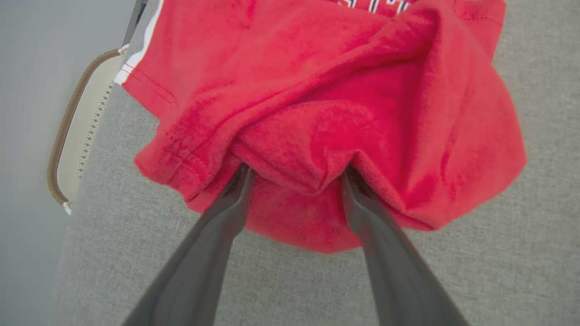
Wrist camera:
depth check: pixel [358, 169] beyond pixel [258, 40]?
No
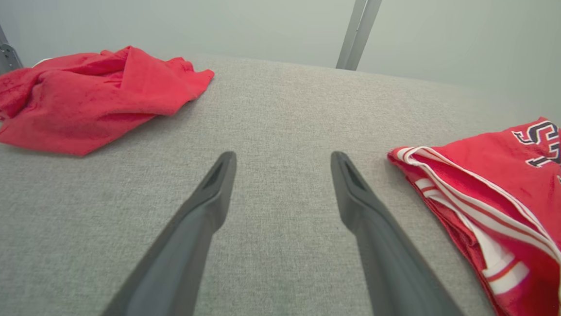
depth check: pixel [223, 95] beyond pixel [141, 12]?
No
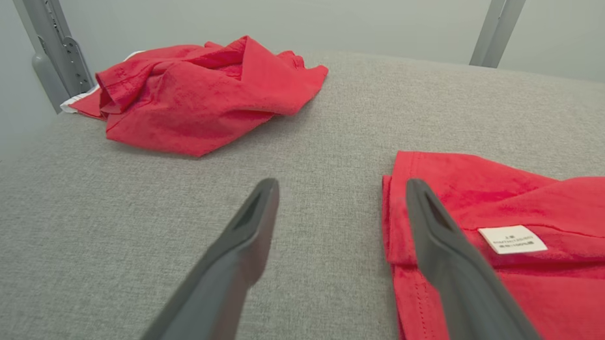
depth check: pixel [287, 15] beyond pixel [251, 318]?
Yes
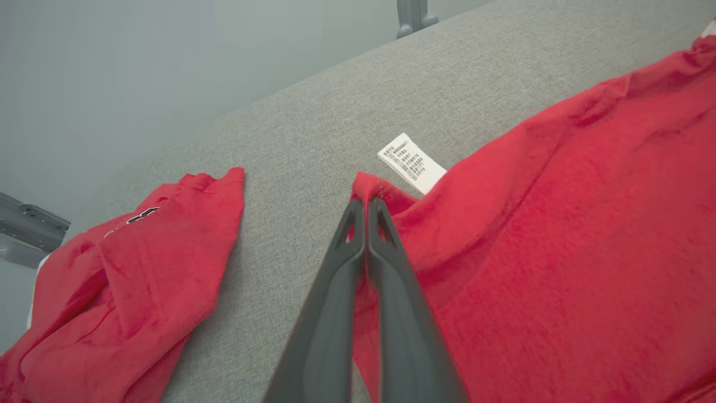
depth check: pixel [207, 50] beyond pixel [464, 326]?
Yes
